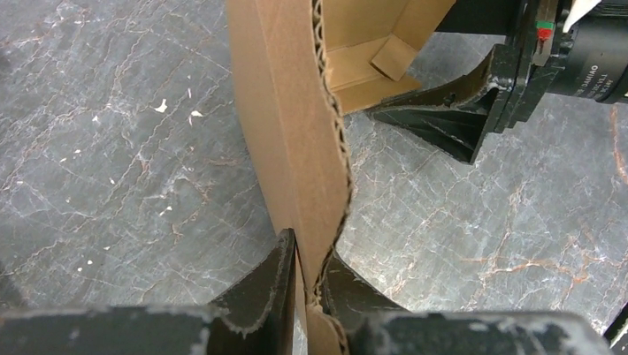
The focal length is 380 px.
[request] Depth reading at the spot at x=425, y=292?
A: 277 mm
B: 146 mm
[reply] A
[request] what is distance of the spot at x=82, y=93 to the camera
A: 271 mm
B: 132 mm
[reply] A
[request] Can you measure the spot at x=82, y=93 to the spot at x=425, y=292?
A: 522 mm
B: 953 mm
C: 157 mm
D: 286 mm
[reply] D
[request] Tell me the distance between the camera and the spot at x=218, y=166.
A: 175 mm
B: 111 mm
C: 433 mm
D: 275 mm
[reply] D
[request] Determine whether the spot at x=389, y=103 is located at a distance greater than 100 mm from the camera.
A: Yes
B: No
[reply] A
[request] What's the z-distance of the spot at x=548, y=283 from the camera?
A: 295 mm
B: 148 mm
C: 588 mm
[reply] A
